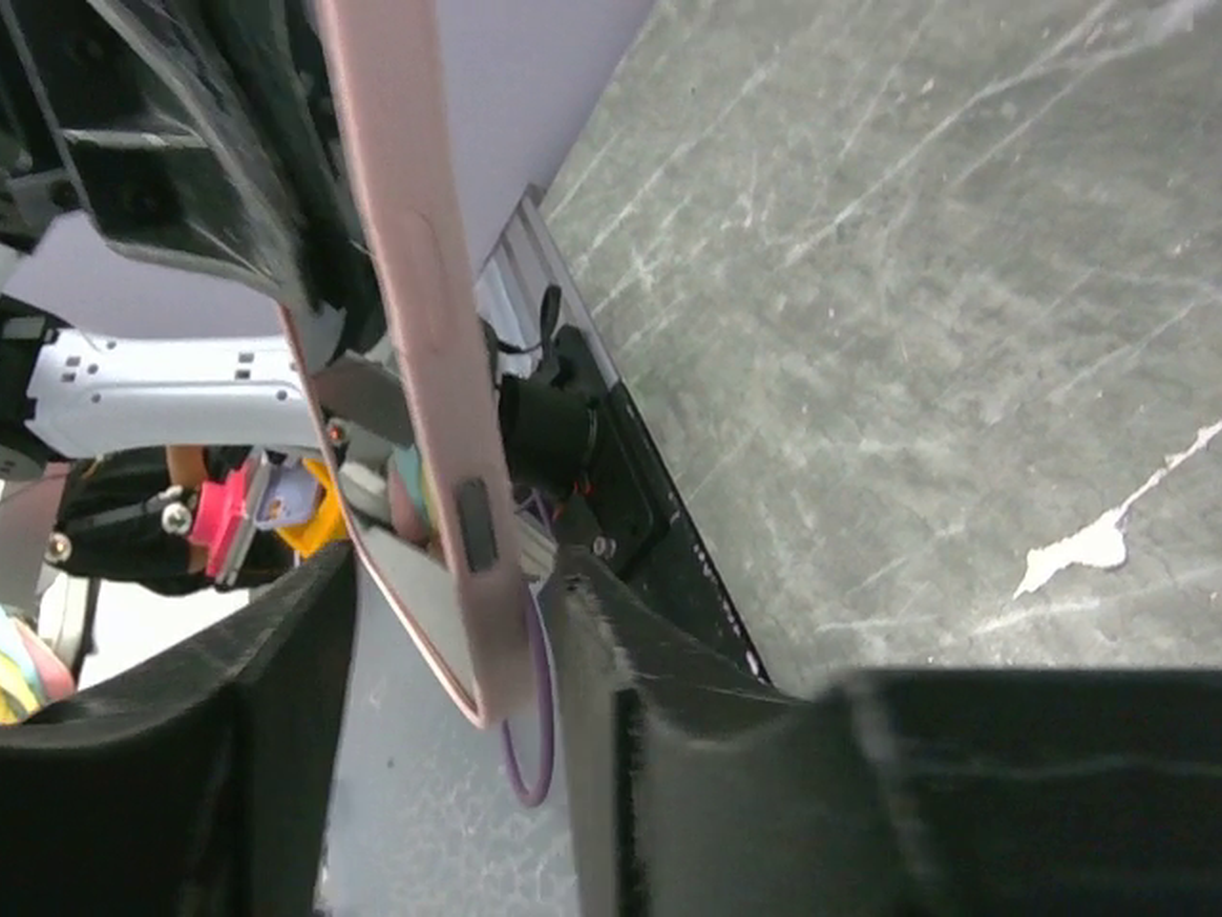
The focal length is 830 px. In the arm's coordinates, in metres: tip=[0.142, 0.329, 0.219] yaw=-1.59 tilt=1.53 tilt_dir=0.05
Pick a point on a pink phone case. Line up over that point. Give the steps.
Pink phone case: pixel (382, 42)
Going straight down, the gripper lands at: (1121, 731)
Gap right in the image ≈ 0.076 m (as if seen from straight overhead; perspective puts the point's pixel left of the landing spot)
Gap up in the image ≈ 0.010 m
Image right, in the arm's axes = (cos(yaw), sin(yaw)) = (cos(-1.59), sin(-1.59)) = (-0.019, -1.000)
Image up, in the arm's axes = (-sin(yaw), cos(yaw)) = (1.000, -0.019)
Move = gap right × image right + gap up × image up = 0.076 × (-0.019, -1.000) + 0.010 × (1.000, -0.019) = (0.009, -0.076) m
Goal = tip + move = (0.142, 0.329) + (0.009, -0.076) = (0.151, 0.253) m
Length of the move = √(0.009² + (-0.076)²) = 0.077 m
Already lined up (within 0.02 m)? 0.077 ≥ 0.02, so no
